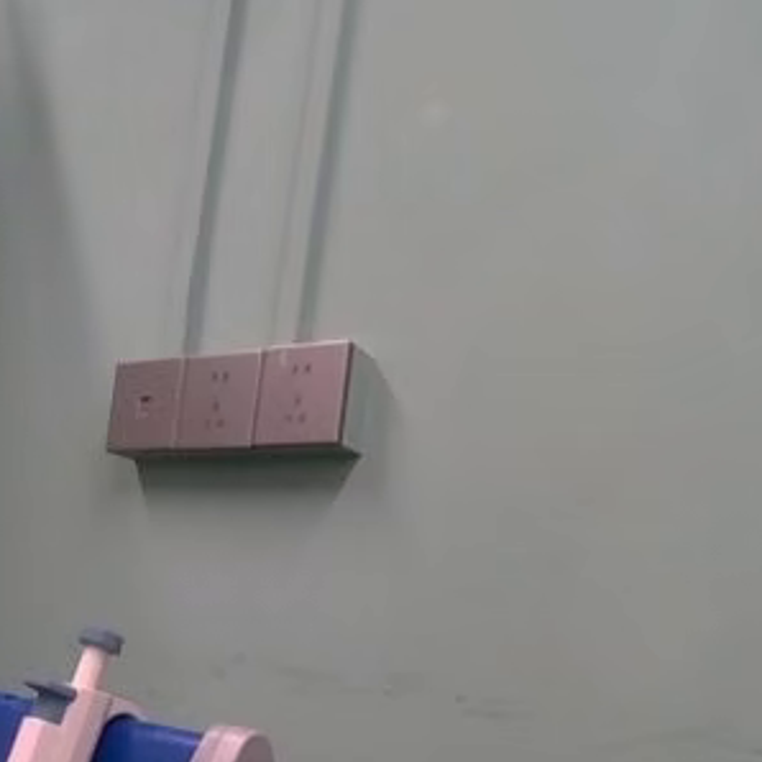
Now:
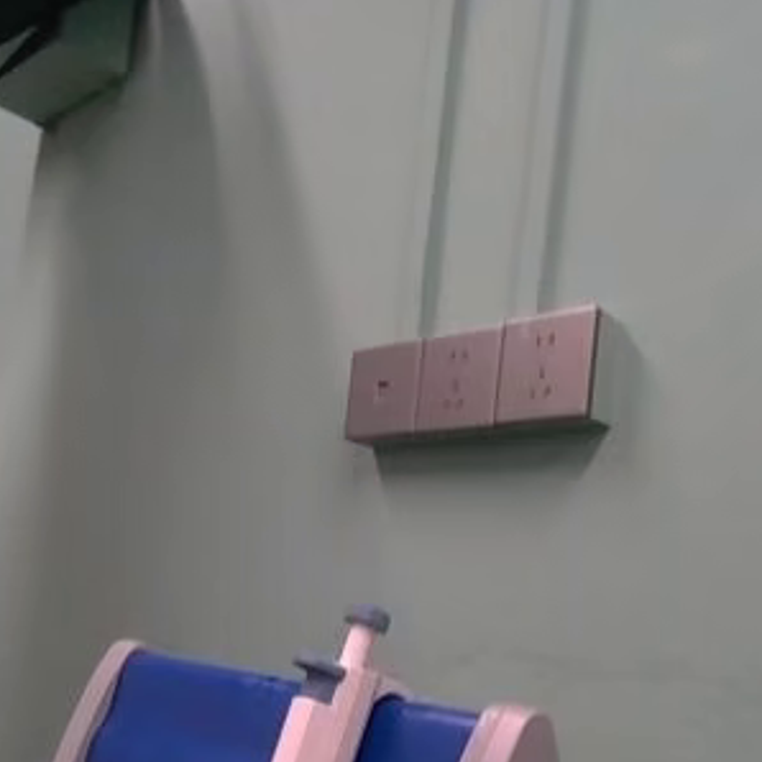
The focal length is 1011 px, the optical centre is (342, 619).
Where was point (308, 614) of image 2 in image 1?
[61, 626]
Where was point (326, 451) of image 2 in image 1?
[85, 464]
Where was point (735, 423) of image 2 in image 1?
[469, 459]
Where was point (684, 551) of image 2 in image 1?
[422, 575]
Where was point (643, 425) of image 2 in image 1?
[390, 455]
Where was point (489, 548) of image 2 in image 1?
[245, 565]
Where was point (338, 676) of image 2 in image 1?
[69, 697]
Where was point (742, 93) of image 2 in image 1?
[484, 156]
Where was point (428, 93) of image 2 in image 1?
[198, 116]
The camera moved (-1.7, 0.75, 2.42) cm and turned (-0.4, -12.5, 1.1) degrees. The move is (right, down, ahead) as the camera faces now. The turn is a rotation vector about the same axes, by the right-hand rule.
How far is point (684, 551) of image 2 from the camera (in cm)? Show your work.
Match in image 1: (422, 575)
Lens distortion: small
Without the rotation = (422, 575) rotated by (0.4, 12.5, -1.1) degrees = (651, 562)
Parallax in x = 651 - 684 = -33 px
Pixels from centre = 651 - 342 = 309 px
Depth = (focal length * move right - pixels from centre * move ahead) / parallax = (1011 * (-1.7) - 309 * 2.42) / (-33) = (-1718.7 - 747.78) / (-33) = -2466.48 / (-33) = 74.7 cm
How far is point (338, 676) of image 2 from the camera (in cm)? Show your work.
Match in image 1: (69, 697)
Lens distortion: small
Without the rotation = (69, 697) rotated by (0.4, 12.5, -1.1) degrees = (297, 690)
Parallax in x = 297 - 338 = -41 px
Pixels from centre = 297 - 342 = -45 px
Depth = (focal length * move right - pixels from centre * move ahead) / parallax = (1011 * (-1.7) - (-45) * 2.42) / (-41) = (-1718.7 - (-108.9)) / (-41) = -1609.8 / (-41) = 39.3 cm
